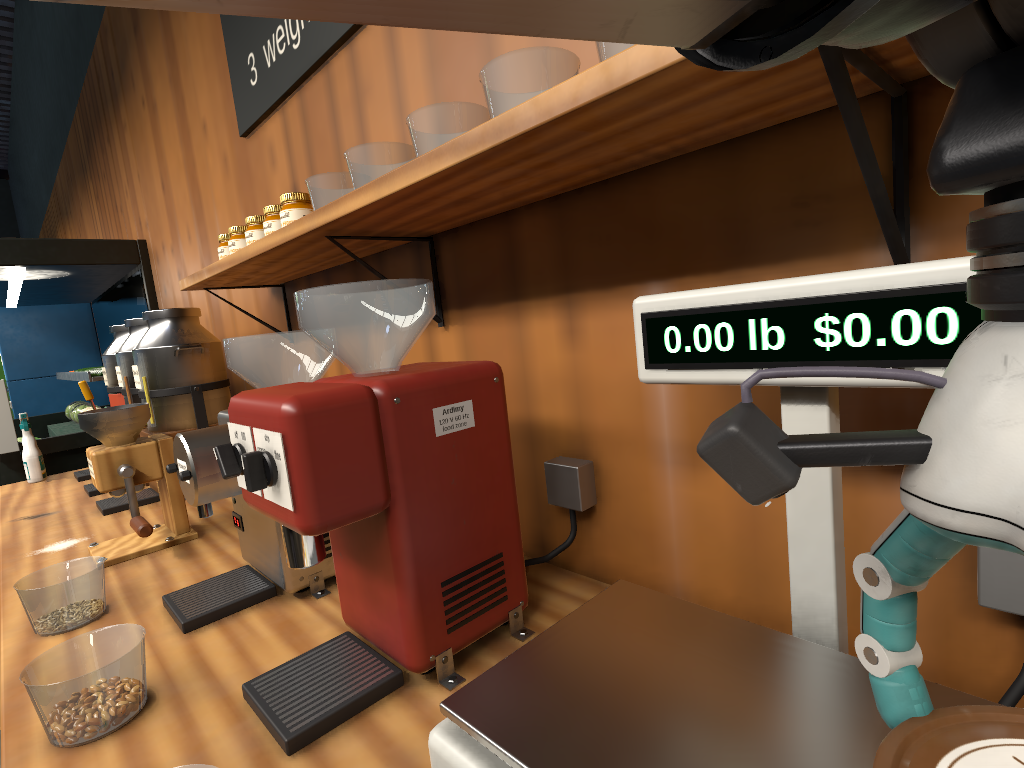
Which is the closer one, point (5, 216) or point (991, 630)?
point (991, 630)

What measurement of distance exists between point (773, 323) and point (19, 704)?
100.1cm

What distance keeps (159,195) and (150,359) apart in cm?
120.0

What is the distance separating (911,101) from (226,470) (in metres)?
0.776

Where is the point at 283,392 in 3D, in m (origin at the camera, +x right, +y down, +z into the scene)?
(-0.246, 0.009, 0.588)

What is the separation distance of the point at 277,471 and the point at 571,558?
0.520m

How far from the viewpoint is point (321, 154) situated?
1.286 meters

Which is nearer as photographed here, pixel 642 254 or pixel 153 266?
pixel 642 254

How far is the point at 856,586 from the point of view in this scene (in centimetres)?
59.0

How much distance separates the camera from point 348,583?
28.70 inches

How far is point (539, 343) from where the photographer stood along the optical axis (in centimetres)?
87.3

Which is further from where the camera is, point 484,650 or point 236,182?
point 236,182

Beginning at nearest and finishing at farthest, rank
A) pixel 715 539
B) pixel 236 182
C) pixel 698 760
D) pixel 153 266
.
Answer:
pixel 698 760 < pixel 715 539 < pixel 236 182 < pixel 153 266

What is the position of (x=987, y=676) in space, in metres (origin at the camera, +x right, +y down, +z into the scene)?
(0.453, 0.278, 0.519)

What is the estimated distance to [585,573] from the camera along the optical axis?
88.2 centimetres

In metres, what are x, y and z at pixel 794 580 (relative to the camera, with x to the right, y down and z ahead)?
(0.262, 0.183, 0.507)

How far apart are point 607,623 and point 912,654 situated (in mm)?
340

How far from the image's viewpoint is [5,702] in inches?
27.98

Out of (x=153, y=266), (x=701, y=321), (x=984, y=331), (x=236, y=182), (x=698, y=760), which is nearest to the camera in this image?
(x=984, y=331)

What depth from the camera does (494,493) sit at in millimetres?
712

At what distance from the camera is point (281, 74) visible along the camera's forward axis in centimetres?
132.7

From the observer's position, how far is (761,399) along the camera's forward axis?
2.072 ft

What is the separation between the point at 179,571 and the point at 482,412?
79.9 cm
